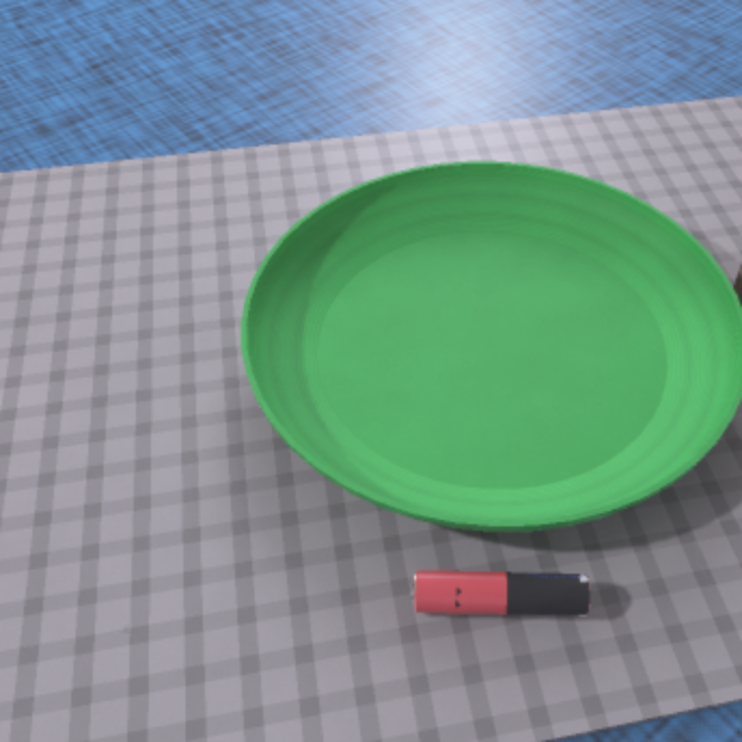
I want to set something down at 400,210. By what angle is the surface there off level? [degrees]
31
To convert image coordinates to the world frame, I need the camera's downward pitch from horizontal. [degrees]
48
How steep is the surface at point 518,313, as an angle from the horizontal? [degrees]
0
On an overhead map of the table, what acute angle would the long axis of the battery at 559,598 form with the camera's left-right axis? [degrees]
4
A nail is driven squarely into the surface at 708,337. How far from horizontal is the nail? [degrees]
59
